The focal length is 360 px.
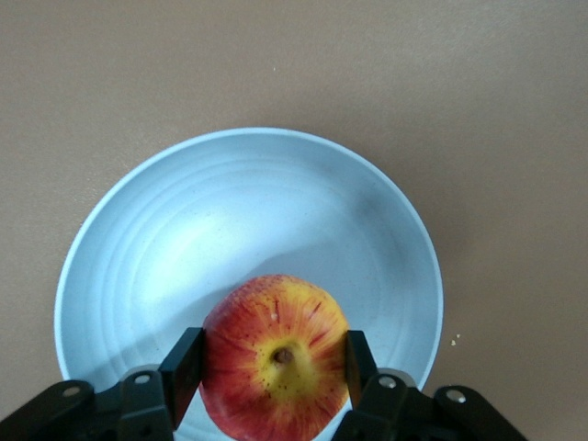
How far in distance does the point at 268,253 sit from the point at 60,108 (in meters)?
0.13

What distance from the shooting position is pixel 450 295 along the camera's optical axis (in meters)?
0.23

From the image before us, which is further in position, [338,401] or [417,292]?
[417,292]

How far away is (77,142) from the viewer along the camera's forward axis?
0.607ft

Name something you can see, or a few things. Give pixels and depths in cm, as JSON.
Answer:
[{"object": "apple", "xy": [274, 357], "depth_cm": 13.6}, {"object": "blue plate", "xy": [165, 230], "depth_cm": 19.1}]

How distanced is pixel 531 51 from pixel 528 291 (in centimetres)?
15.2

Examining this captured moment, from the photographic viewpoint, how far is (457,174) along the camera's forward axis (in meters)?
0.22

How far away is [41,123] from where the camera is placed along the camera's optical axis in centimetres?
18.1

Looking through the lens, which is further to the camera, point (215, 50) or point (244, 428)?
point (215, 50)

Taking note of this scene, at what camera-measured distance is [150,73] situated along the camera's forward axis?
0.611 ft

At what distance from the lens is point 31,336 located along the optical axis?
193 mm

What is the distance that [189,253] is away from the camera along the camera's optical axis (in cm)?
19.5

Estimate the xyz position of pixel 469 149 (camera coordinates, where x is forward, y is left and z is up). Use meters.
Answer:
(0.217, -0.105, 0.046)

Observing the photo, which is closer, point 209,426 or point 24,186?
point 24,186

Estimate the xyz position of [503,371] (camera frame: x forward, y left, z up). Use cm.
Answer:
(23.8, -13.9, -10.0)

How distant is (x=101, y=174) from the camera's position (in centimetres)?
18.8

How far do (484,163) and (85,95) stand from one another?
231 mm

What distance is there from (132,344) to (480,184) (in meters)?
0.23
